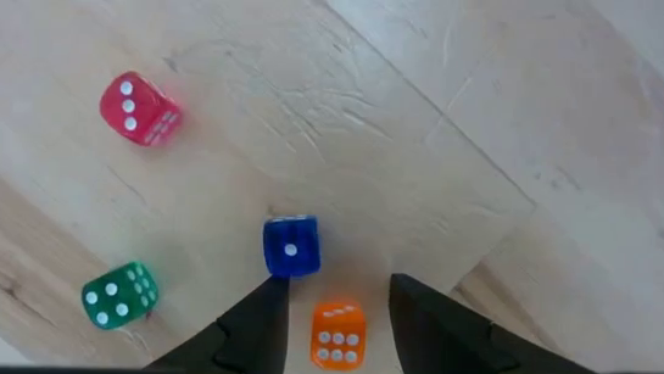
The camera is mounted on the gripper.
If this picture were rotated 180 degrees, would the red die at (140, 113) end up to the right or left of the small blue plastic die at (293, 251)?
=> right
To tow the small blue plastic die at (293, 251) over to the red die at (140, 113), which way should the robot drag it, right or left?
=> left
